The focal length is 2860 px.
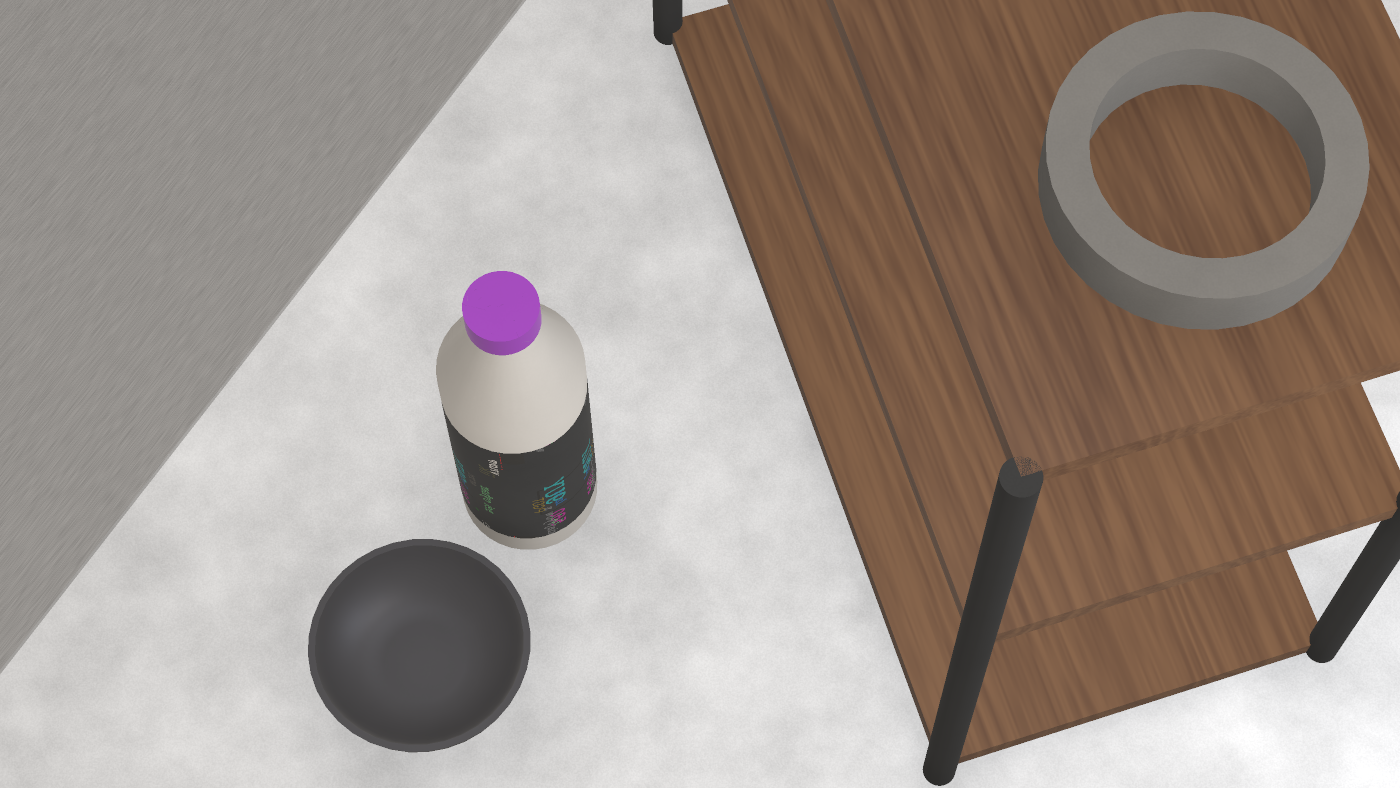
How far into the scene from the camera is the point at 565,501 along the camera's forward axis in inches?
48.31

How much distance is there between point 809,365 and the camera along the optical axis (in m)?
1.288

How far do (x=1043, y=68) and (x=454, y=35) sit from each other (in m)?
1.225

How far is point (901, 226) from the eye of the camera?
3.696 feet

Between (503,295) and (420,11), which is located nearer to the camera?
(503,295)

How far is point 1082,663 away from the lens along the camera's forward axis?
4.048 feet

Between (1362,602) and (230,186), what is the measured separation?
44.58 inches

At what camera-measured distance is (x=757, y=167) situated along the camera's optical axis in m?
1.327

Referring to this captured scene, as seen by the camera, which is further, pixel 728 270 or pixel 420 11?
pixel 420 11

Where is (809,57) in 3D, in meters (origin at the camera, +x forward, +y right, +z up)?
(1.156, 0.044, 0.136)

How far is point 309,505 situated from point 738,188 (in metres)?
0.245

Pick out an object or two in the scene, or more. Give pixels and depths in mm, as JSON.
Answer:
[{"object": "bowl", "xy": [419, 645], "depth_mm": 1244}]

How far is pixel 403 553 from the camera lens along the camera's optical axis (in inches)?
48.76

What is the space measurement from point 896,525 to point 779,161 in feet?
0.613

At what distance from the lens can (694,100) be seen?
1.349m

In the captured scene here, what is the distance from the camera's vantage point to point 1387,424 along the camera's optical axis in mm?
1288

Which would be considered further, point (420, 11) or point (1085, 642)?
point (420, 11)

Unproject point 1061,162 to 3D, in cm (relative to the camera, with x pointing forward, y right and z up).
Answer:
(92.0, 11.6, 7.5)
